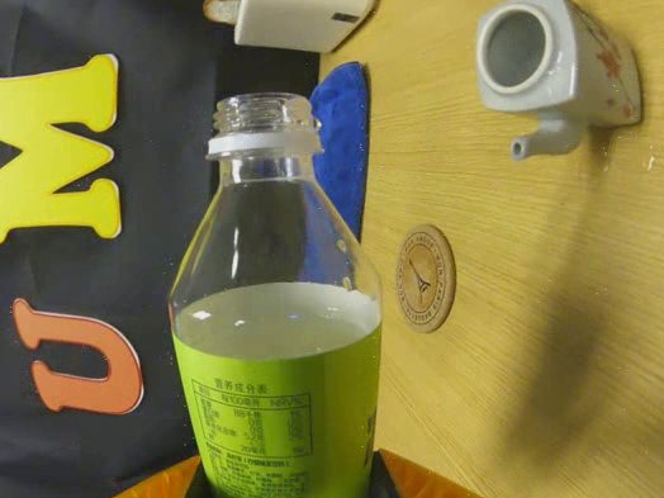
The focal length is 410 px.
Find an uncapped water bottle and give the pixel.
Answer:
(278, 335)

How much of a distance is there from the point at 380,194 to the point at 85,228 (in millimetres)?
486

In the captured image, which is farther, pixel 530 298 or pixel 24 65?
pixel 24 65

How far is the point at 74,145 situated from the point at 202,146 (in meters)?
0.214

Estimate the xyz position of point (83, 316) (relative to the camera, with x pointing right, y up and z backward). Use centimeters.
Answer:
(-44.7, -12.8, -62.0)

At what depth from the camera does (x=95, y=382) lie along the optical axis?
2.160ft

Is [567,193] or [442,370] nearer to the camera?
[567,193]

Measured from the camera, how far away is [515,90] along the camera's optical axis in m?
0.143

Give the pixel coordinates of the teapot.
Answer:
[555,62]

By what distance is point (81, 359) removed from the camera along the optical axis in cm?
64.2

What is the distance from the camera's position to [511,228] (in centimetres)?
23.9

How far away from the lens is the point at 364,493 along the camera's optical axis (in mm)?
111

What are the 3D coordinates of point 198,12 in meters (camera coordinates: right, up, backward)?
(-0.193, 0.437, -0.516)

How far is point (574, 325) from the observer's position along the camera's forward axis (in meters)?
0.184

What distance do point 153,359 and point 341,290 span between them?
0.695m

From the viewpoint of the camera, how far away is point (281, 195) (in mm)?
98

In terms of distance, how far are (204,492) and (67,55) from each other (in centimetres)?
70.1

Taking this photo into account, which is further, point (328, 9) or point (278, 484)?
point (328, 9)

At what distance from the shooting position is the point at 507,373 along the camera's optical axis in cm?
23.0

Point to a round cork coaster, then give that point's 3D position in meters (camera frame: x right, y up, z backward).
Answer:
(426,278), at (0.078, -0.026, -0.328)
